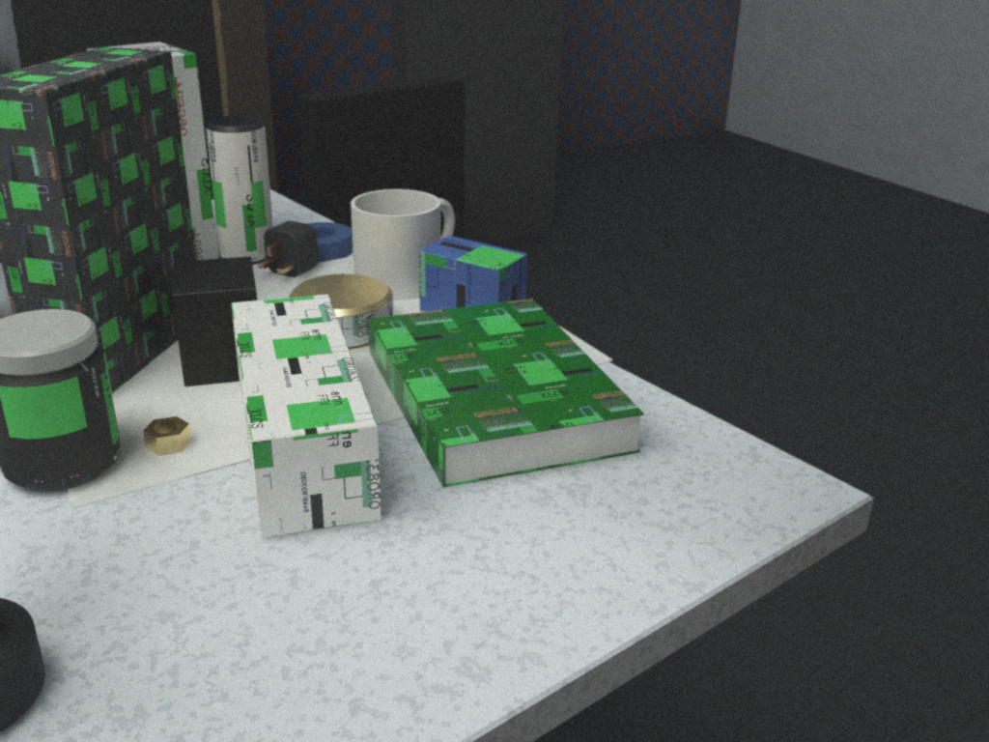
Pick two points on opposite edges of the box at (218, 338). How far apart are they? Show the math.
True span ~ 9.6 cm
Endpoints: (210, 259), (223, 383)
Apparent span = sqrt((223 - 210)**2 + (383 - 259)**2) = 125 px
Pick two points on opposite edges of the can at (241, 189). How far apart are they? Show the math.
True span ~ 5.0 cm
Endpoints: (214, 193), (268, 186)
Apparent span = sqrt((268 - 214)**2 + (193 - 186)**2) = 54 px
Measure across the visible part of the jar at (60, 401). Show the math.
True span ~ 11.1 cm
Endpoints: (60, 309), (60, 489)
Apparent span = 489 - 309 = 180 px
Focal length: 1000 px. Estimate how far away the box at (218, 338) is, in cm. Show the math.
Distance from the camera = focal length * true span / apparent span = 1000 * 9.6 / 125 = 76.8 cm
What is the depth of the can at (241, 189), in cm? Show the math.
Distance from the camera = focal length * true span / apparent span = 1000 * 5.0 / 54 = 92.6 cm
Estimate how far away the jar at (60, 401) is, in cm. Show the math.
Distance from the camera = focal length * true span / apparent span = 1000 * 11.1 / 180 = 61.7 cm
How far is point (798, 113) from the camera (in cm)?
424.1
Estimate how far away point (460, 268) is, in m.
0.830
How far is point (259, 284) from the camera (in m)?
0.919
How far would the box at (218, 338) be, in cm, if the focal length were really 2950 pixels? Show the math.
Distance from the camera = focal length * true span / apparent span = 2950 * 9.6 / 125 = 226.6 cm
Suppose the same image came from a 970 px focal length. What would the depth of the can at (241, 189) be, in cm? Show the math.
Distance from the camera = focal length * true span / apparent span = 970 * 5.0 / 54 = 89.8 cm
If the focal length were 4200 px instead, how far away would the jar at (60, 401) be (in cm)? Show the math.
Distance from the camera = focal length * true span / apparent span = 4200 * 11.1 / 180 = 259.0 cm
